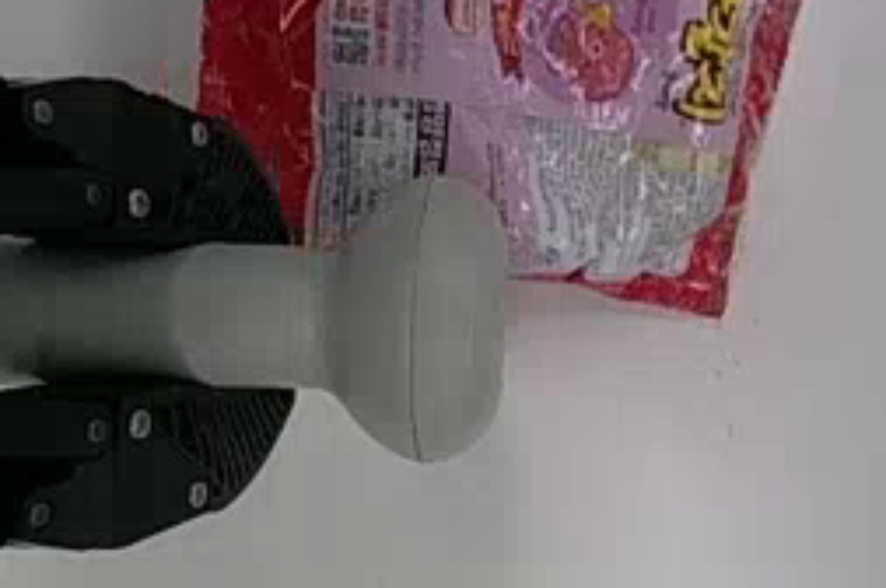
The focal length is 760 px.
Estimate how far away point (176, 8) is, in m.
0.264
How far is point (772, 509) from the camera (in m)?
0.375
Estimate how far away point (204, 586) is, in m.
0.274
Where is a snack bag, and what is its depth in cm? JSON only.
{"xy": [541, 33], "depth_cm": 25.3}
